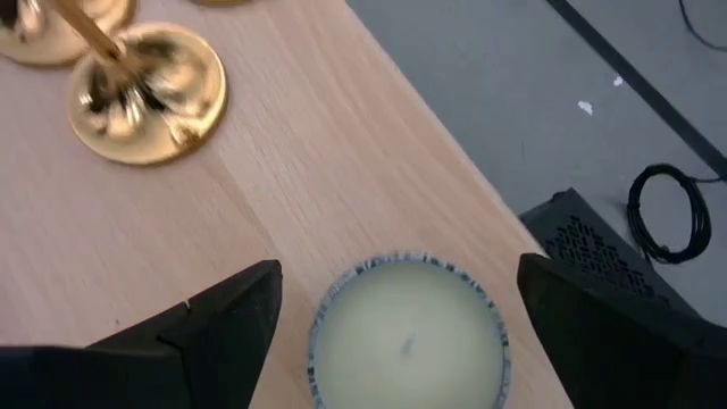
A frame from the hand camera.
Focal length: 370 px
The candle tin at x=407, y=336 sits 2.1cm from the gripper's fingertips.
